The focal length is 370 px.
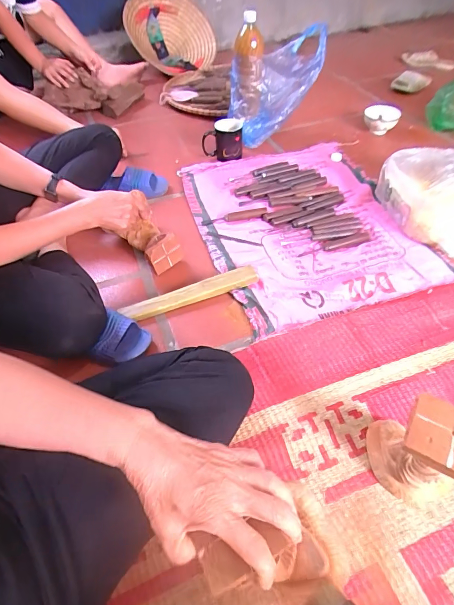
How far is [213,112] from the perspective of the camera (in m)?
1.202

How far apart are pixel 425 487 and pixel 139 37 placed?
1.636 metres

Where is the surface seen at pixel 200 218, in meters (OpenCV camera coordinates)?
(-0.063, -0.202, 0.886)

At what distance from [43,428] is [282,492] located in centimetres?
21.7

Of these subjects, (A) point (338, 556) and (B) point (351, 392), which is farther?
(B) point (351, 392)

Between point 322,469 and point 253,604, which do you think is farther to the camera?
point 322,469

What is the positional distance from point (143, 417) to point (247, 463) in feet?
0.345

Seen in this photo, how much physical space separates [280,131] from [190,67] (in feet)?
2.125

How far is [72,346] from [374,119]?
40.21 inches

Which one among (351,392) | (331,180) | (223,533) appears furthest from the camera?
(331,180)

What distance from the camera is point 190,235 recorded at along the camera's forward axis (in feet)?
2.734

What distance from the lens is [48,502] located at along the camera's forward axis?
37.4cm

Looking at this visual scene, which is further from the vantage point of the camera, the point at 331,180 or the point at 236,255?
the point at 331,180

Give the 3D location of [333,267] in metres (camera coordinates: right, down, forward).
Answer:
(0.223, -0.074, 0.769)

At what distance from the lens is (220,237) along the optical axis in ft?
2.767

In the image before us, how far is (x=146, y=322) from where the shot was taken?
27.50 inches

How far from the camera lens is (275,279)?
0.742 m

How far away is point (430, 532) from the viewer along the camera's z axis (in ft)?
1.525

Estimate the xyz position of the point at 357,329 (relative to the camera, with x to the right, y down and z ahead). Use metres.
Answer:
(0.232, 0.048, 0.652)

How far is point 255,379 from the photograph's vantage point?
61.5 cm

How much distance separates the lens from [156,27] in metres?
1.297

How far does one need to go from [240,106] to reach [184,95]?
33.2cm

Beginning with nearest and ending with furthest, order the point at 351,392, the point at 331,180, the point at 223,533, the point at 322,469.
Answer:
the point at 223,533, the point at 322,469, the point at 351,392, the point at 331,180
